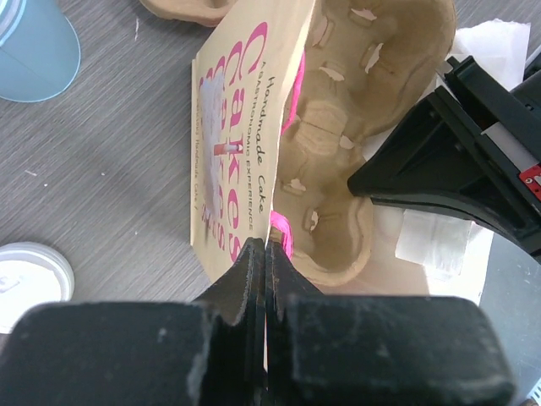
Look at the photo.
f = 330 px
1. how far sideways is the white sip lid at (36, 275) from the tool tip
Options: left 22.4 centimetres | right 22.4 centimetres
left 22.4 centimetres
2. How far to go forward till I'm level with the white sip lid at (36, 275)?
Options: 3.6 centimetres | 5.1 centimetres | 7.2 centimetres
7.2 centimetres
